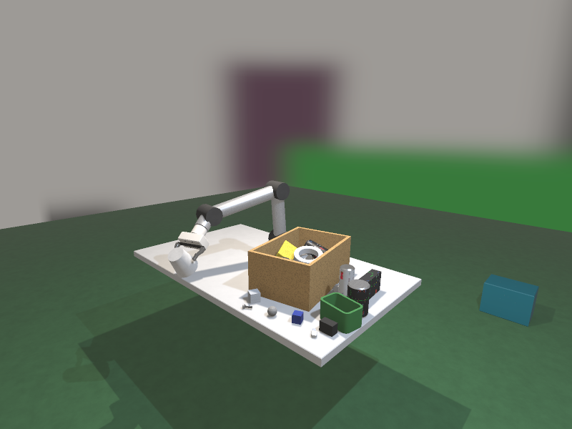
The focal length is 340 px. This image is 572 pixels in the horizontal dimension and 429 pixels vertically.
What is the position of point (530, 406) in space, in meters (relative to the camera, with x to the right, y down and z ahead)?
(1.122, 0.879, 1.536)

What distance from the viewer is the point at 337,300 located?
1.15 meters

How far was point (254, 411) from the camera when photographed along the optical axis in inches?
58.74

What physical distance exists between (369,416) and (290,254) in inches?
32.58

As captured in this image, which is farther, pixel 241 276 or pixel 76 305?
pixel 76 305

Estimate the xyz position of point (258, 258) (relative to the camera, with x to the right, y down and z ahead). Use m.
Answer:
(-0.101, 0.161, 1.226)

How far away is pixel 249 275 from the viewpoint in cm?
126.6

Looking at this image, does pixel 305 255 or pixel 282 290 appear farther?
pixel 305 255

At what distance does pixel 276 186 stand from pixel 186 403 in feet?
3.50

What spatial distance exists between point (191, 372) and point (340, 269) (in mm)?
1060

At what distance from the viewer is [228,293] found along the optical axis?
1.28m

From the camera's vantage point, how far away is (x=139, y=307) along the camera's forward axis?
234.3 cm

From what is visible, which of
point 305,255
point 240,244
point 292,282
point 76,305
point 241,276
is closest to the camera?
point 292,282

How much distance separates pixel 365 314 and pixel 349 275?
0.466 ft

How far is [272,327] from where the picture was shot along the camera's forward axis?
3.488ft

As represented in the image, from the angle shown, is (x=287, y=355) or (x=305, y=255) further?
(x=287, y=355)

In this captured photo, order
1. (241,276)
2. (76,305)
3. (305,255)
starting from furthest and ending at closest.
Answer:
(76,305)
(241,276)
(305,255)

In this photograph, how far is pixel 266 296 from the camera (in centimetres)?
124.4

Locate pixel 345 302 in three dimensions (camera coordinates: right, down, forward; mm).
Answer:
(199, 293, 1120)

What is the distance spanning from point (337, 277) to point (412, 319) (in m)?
1.16

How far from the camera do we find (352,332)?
1.04 meters

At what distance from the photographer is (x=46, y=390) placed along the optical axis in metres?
1.60

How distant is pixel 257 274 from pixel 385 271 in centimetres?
60.2
